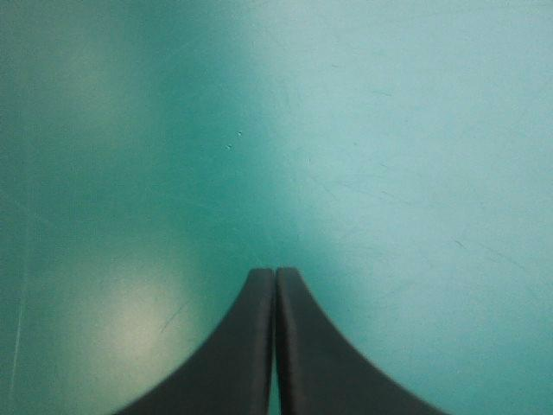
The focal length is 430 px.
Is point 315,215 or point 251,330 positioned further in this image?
point 315,215

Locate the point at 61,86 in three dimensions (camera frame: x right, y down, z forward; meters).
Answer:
(-0.169, -0.080, 0.345)

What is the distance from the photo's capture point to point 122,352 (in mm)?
306

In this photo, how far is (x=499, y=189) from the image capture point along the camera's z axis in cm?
29.2

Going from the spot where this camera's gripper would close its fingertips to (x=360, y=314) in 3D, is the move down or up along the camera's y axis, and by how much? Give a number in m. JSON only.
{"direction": "down", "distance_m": 0.055}

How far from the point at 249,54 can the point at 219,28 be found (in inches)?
1.29

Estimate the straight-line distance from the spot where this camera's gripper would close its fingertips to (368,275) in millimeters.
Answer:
187

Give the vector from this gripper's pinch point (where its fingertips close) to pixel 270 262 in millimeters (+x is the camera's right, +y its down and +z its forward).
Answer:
(-4, 22, 182)

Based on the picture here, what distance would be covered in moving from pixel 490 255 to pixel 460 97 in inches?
4.40

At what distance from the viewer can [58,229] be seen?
327mm

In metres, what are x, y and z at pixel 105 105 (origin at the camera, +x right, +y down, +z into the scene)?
(-0.131, -0.064, 0.338)

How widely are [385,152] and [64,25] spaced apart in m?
0.278

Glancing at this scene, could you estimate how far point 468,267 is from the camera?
0.286 metres

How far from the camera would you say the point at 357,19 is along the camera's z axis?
32.5cm

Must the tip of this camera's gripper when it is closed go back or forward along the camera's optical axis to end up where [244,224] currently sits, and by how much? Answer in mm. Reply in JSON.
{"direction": "forward", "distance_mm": 190}

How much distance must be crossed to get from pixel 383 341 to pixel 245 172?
5.89 inches

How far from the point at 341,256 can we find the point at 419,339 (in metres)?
0.072

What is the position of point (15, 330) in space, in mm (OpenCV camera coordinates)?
(-189, 106, 316)

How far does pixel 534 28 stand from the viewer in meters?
0.307

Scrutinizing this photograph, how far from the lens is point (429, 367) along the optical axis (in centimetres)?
27.9

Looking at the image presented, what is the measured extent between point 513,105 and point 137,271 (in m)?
0.292

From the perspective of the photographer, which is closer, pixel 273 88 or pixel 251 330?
pixel 251 330

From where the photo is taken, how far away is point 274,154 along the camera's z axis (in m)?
0.313

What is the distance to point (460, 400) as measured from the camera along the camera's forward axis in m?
0.274

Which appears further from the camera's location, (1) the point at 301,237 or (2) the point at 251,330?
(1) the point at 301,237
